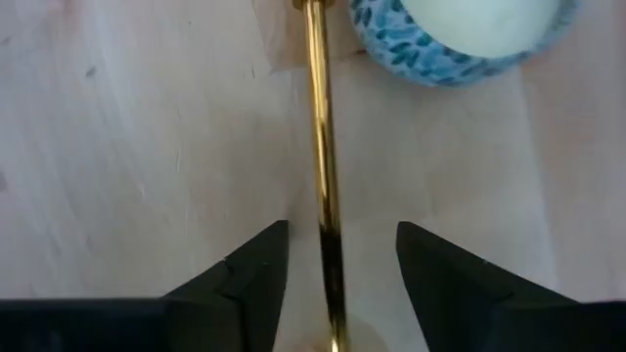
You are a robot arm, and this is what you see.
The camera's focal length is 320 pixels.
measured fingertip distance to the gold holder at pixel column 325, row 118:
4 centimetres
